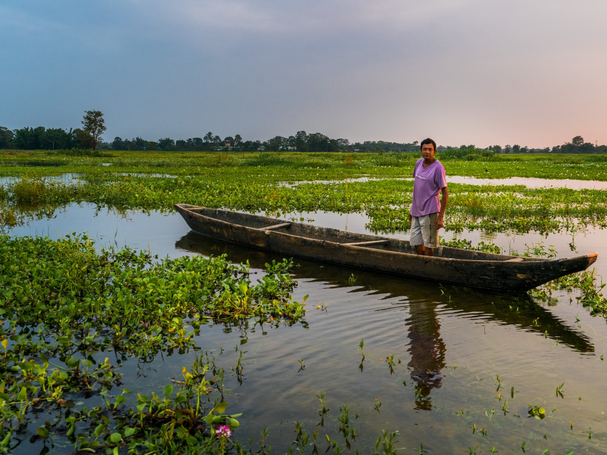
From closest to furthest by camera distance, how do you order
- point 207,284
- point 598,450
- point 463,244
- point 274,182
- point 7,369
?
point 598,450 < point 7,369 < point 207,284 < point 463,244 < point 274,182

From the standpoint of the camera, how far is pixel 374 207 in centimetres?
1382

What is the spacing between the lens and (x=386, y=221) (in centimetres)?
1139

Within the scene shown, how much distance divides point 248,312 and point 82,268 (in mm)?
2502

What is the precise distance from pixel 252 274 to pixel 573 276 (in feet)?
15.9

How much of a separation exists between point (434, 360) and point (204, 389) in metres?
2.19

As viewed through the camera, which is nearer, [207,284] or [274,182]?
[207,284]

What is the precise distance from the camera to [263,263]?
821 cm

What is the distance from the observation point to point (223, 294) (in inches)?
220

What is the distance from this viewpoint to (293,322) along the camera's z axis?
5.32 metres

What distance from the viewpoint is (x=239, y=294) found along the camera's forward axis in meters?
5.76

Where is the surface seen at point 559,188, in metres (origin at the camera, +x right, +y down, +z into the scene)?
(10.31, -1.58, 18.54)

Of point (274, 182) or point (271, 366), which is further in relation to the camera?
point (274, 182)

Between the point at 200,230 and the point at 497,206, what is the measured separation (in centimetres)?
851

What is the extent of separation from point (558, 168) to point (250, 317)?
112 ft

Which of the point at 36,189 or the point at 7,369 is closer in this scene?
the point at 7,369

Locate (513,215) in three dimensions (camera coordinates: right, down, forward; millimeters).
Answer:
(5568, -316, 12252)

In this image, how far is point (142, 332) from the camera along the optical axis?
189 inches

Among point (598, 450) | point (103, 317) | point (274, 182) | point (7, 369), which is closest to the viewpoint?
point (598, 450)

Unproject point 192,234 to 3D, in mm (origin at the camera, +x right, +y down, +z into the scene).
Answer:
(-2527, 156, 10661)

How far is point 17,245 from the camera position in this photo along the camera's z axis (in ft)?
24.6

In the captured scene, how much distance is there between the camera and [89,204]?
48.3ft

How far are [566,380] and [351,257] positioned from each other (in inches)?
150
